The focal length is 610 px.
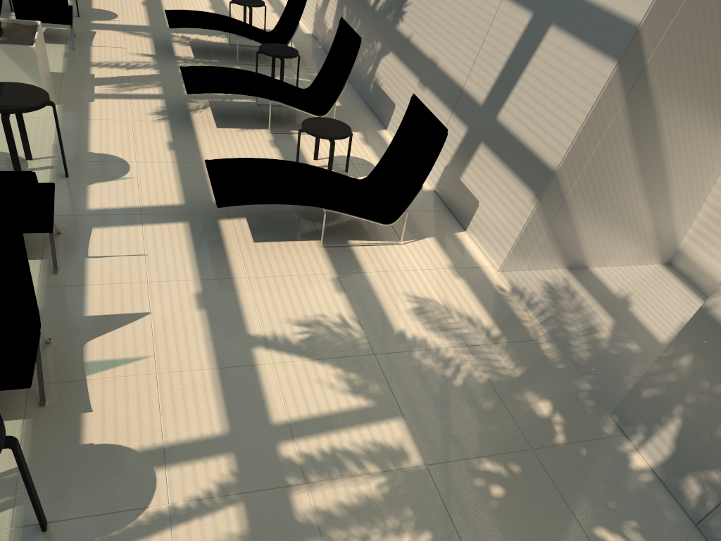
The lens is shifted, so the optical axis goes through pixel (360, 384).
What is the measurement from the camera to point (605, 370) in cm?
513

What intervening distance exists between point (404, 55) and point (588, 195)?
3.78 m

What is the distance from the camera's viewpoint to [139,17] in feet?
34.3

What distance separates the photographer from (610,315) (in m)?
5.75

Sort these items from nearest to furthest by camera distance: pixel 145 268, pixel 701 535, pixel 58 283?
pixel 701 535 < pixel 58 283 < pixel 145 268

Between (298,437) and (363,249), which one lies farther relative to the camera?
(363,249)

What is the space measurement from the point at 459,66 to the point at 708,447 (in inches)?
198

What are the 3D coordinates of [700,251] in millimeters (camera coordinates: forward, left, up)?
(6292, -3489, 1369)

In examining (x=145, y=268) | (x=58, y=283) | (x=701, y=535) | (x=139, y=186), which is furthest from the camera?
(x=139, y=186)

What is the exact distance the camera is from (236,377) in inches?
175

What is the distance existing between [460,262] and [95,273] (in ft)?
11.0

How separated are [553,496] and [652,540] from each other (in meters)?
0.65

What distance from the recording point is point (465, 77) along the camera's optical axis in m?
6.74

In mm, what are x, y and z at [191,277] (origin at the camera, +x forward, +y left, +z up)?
(5236, 1444, 911)

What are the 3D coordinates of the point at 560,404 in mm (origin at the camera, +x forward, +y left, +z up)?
(4729, -1543, -153)

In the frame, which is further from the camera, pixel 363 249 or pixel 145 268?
pixel 363 249

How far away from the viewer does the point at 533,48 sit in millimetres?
5770

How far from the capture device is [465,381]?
4.77m

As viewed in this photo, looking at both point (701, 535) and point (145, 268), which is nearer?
point (701, 535)

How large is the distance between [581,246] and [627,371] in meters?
1.59

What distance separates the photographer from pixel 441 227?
6536mm

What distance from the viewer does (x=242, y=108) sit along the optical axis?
26.8 ft

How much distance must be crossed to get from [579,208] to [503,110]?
1.28m
